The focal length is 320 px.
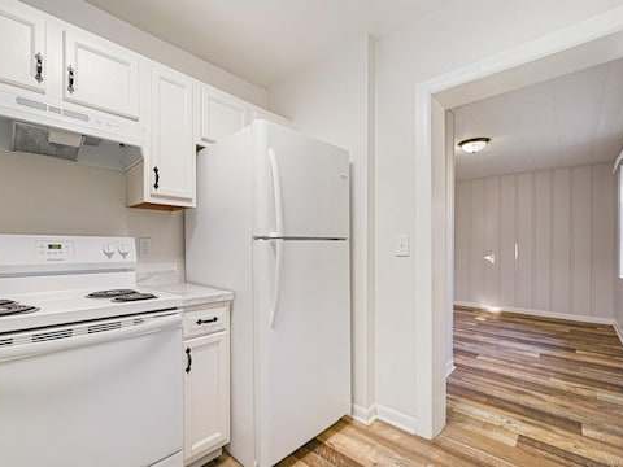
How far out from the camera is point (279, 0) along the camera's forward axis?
1.78 meters

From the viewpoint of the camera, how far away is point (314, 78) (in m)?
2.42

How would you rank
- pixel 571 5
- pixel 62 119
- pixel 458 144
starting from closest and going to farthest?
pixel 62 119, pixel 571 5, pixel 458 144

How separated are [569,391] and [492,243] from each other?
377 centimetres

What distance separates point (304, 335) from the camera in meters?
1.77

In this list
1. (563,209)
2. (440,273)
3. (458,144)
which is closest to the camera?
(440,273)

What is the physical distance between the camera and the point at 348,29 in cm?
207

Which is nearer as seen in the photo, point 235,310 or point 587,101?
point 235,310

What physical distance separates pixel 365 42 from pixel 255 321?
6.09 ft

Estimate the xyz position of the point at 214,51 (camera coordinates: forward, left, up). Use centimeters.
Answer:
(220, 69, 127)

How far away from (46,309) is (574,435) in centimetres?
288

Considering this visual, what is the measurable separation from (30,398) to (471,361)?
3505 mm

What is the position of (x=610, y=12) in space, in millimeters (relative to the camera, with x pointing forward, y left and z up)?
(1481, -1209, 906)

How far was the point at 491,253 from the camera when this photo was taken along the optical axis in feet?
20.3

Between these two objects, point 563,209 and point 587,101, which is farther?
point 563,209

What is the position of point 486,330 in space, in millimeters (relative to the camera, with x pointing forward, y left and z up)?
(4633, -2289, -1293)

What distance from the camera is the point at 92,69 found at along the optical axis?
1442 millimetres

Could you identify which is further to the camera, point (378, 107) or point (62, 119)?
point (378, 107)

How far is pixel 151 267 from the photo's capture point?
75.7 inches

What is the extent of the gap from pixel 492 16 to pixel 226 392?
2366mm

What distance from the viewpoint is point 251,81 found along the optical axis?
8.61 feet

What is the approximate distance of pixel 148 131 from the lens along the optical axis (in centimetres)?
162

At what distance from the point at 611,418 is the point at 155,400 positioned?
2.85 meters
